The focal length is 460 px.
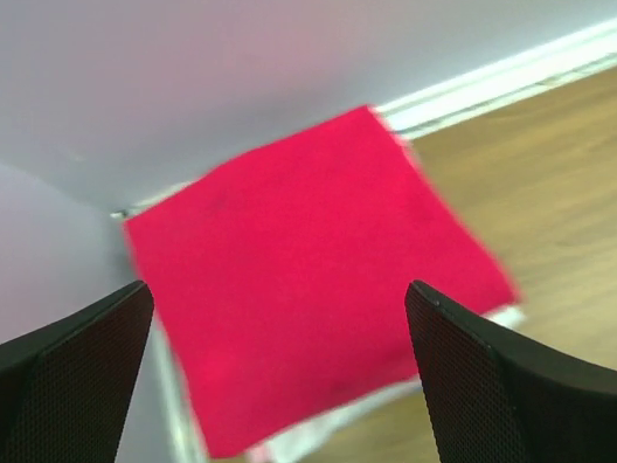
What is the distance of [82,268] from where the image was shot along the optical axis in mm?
416

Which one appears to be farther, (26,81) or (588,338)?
(588,338)

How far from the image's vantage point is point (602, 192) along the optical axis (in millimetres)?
407

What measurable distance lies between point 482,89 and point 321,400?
0.333 metres

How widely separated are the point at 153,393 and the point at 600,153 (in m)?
0.463

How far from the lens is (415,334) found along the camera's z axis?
0.139 meters

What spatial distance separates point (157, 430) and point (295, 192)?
0.247 m

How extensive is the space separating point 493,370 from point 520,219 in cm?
36.4

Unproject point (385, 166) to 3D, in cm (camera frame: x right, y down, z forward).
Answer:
(6.0, -5.1, 36.4)

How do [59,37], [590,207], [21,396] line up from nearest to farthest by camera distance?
1. [21,396]
2. [59,37]
3. [590,207]

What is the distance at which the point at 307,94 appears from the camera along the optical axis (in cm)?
41.7

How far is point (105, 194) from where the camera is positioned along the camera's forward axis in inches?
18.06

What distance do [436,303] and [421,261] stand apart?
0.708 feet

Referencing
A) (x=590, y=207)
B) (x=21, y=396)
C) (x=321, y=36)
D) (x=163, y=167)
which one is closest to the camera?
(x=21, y=396)

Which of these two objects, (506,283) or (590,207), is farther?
(590,207)

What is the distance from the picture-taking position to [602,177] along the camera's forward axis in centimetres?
41.1

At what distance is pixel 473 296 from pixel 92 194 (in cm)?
36.5

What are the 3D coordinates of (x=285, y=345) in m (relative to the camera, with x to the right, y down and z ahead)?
(-0.017, 0.084, 0.338)

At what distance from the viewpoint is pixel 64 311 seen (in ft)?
1.214

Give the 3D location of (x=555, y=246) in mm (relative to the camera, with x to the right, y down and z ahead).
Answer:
(215, 13, 401)

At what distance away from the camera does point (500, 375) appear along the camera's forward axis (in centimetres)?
8.2

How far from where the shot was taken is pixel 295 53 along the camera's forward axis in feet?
1.204

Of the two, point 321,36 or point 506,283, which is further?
point 321,36
